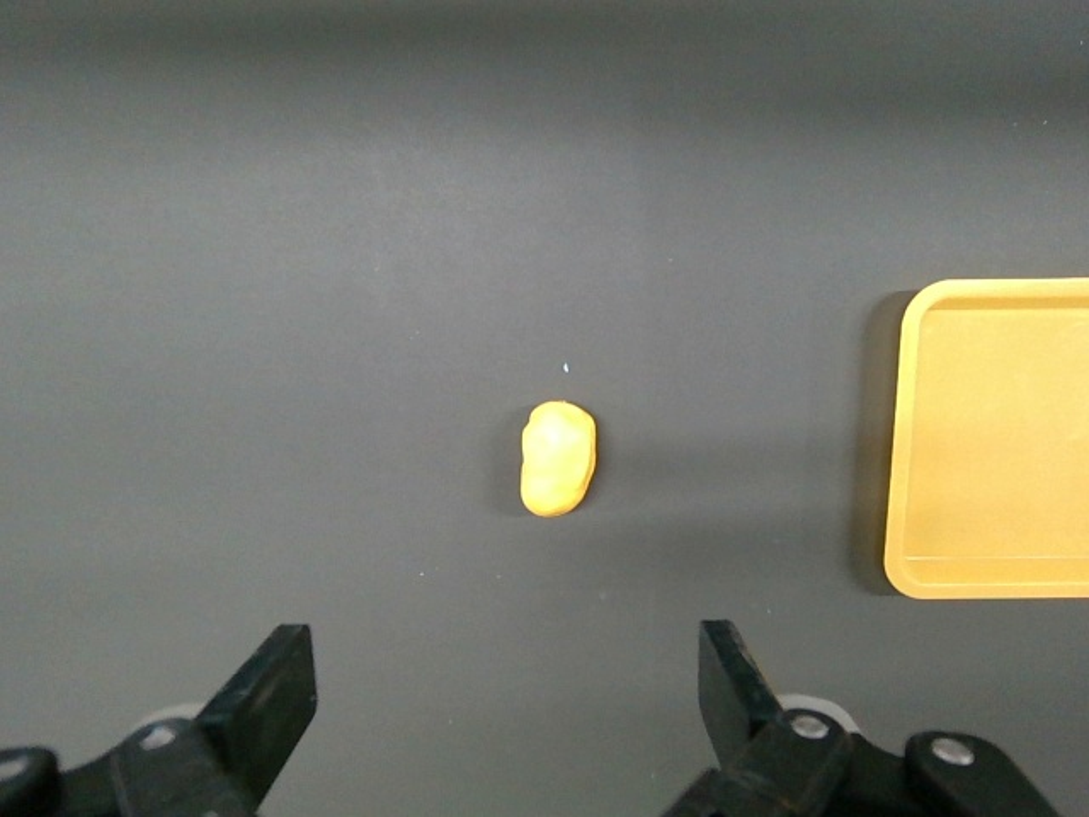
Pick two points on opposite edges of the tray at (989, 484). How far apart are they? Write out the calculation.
Real size ≈ 25.8 cm
Edges: (986, 279), (986, 596)
Size in pixels = 596 - 279 = 317 px
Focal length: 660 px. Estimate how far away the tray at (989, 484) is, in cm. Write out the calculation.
Distance from the camera = focal length * real size / size in pixels = 660 * 25.8 / 317 = 53.7 cm
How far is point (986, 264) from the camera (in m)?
0.523
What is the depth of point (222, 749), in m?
0.112
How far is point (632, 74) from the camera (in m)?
0.506
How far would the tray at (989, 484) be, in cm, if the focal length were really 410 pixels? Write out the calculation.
Distance from the camera = focal length * real size / size in pixels = 410 * 25.8 / 317 = 33.4 cm
